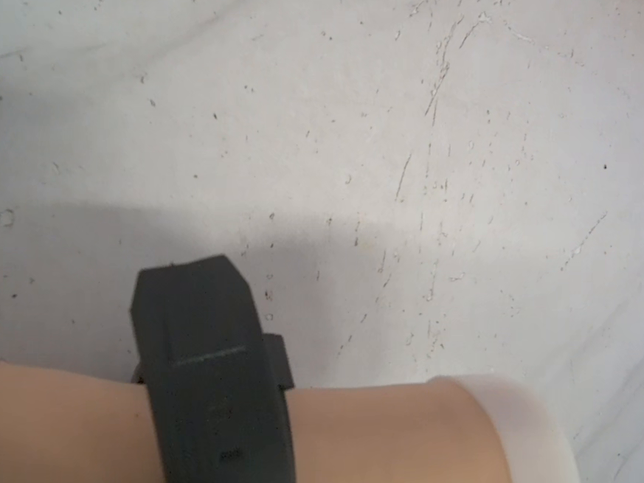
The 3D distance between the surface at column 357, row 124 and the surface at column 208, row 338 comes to 13 centimeters.
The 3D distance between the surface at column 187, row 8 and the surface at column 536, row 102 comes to 18 centimeters.
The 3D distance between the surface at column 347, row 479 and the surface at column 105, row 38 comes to 12 centimeters.
